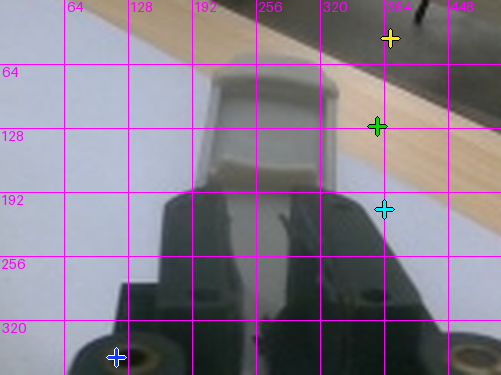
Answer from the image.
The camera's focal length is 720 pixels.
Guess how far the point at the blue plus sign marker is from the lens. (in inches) 2.8 in
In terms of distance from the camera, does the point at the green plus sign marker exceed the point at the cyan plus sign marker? Yes
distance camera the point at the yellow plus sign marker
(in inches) 72.5 in
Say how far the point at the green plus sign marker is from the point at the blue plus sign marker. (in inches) 13.4 in
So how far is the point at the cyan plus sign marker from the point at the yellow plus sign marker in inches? 63.2 in
